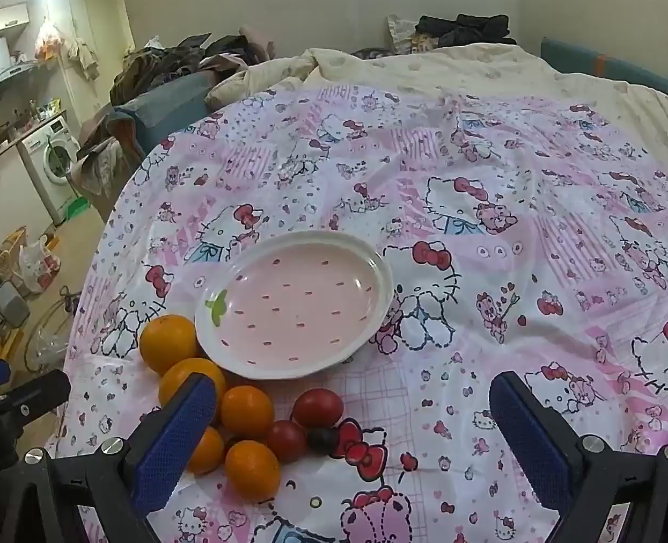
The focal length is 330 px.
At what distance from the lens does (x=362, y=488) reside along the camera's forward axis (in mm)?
185

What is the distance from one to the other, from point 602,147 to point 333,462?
752mm

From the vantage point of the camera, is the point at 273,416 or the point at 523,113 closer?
the point at 273,416

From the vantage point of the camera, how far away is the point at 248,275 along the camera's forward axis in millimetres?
374

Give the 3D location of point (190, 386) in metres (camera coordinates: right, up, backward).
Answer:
(-0.047, -0.037, -0.096)

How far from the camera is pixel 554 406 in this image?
0.640 feet

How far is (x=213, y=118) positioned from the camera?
0.627m

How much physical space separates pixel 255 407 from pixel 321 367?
0.060 metres

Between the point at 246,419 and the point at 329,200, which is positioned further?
the point at 329,200

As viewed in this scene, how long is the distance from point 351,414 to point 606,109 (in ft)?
3.304

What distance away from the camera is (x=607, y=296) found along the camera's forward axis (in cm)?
25.3

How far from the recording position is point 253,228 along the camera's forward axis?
436 mm

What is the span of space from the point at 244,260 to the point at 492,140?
0.478 metres

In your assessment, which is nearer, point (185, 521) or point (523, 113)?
point (185, 521)

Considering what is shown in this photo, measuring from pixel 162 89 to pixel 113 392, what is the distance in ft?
2.074

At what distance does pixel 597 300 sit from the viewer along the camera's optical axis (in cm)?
25.6

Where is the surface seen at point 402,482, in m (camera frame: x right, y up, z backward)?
(0.043, -0.137, -0.180)

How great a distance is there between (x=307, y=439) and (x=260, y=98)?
0.793 metres

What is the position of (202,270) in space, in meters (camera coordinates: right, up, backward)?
(-0.161, 0.002, -0.382)

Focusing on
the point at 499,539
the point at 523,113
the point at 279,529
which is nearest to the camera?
the point at 499,539

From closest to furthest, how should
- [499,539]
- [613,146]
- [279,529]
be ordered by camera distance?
[499,539], [279,529], [613,146]

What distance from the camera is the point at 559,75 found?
794mm

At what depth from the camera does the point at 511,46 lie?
987mm
